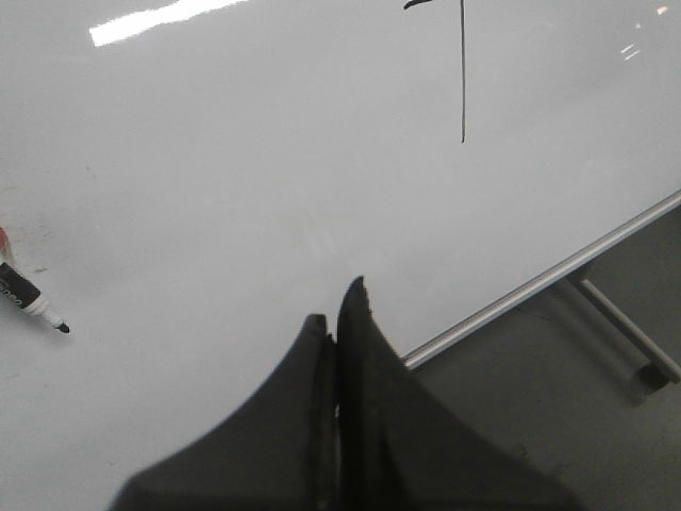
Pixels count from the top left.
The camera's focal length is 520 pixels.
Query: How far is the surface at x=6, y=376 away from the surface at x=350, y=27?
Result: 13.0 inches.
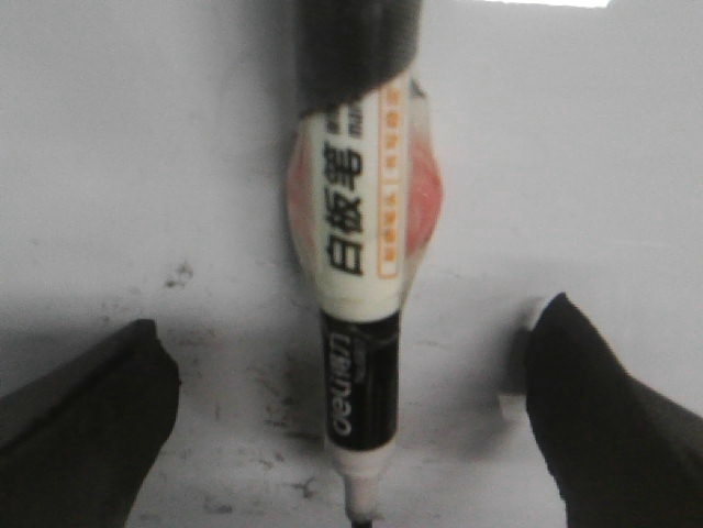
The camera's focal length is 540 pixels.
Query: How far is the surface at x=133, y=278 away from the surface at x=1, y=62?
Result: 1.9 inches.
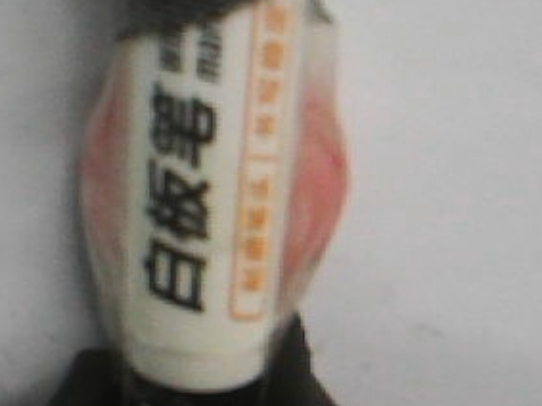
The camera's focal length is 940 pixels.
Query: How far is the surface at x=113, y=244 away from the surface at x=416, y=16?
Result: 1.7 inches.
